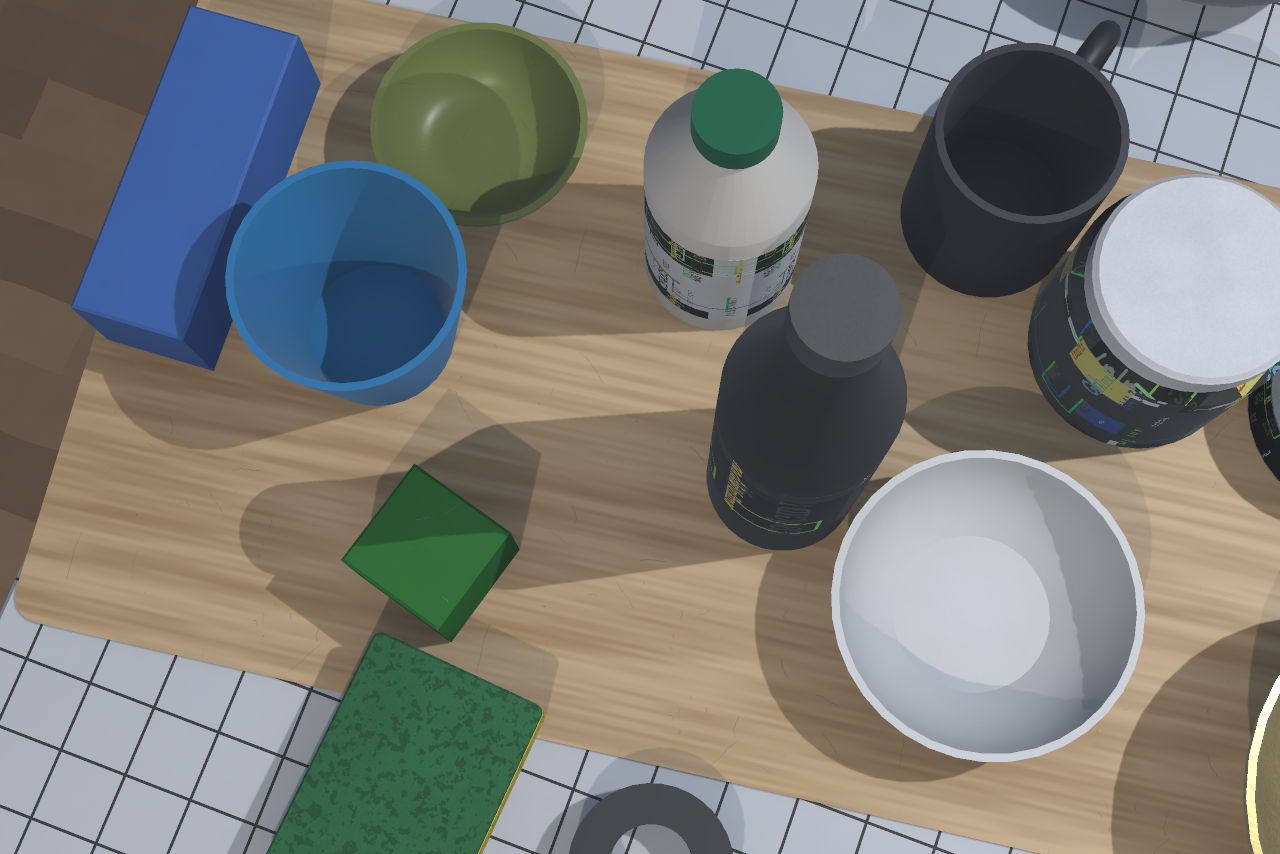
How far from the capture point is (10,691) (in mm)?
654

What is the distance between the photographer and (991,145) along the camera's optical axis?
696mm

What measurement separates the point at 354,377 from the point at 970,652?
10.53 inches

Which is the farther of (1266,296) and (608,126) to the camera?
(608,126)

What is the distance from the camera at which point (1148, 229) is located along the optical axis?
590 millimetres

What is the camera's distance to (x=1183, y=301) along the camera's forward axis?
0.584 m

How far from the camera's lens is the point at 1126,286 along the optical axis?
1.920 feet

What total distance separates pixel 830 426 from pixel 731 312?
16.7 centimetres

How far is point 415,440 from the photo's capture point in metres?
0.674

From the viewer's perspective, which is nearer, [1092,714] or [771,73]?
[1092,714]

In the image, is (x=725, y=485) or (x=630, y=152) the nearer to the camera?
(x=725, y=485)

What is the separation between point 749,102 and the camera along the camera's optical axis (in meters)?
0.545

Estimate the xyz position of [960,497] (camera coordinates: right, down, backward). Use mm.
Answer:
(125, 27, -651)

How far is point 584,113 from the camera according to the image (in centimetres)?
67.4

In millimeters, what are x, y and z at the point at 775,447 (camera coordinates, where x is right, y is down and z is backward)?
(42, 6, -517)

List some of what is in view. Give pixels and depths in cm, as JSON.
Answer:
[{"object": "cube", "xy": [432, 552], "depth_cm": 61.8}, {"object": "block", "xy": [196, 185], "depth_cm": 64.8}]

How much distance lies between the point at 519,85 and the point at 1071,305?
24.7cm

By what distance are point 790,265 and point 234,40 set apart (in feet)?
0.778
